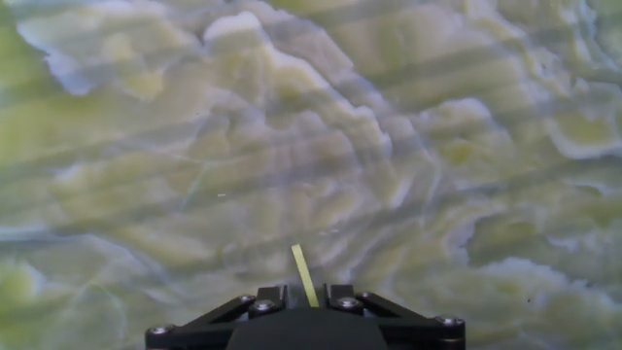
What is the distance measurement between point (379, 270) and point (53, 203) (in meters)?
0.189

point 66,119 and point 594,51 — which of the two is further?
point 594,51

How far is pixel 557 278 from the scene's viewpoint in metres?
0.278

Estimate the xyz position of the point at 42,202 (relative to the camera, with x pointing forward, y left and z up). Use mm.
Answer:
(242, 149, -17)

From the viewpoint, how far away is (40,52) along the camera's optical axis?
0.229m

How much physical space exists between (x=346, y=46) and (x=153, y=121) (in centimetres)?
11.4

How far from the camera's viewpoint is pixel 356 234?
26.2 cm

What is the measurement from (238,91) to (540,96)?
0.175 metres

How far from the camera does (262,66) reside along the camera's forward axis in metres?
0.241

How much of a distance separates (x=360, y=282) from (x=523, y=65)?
15.9 cm

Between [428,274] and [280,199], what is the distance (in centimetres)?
10.2

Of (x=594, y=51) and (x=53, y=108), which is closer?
(x=53, y=108)

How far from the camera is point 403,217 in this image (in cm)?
26.3

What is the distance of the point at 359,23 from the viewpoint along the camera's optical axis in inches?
9.52

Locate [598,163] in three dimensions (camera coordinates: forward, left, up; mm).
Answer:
(268, -173, 4)

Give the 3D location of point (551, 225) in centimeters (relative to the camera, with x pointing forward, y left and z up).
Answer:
(27.2, -14.6, -3.3)

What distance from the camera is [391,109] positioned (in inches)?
9.89

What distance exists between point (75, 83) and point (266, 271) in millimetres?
147

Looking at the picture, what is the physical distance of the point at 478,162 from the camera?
0.857ft

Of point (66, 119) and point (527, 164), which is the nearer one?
point (66, 119)

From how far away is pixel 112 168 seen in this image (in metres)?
0.242
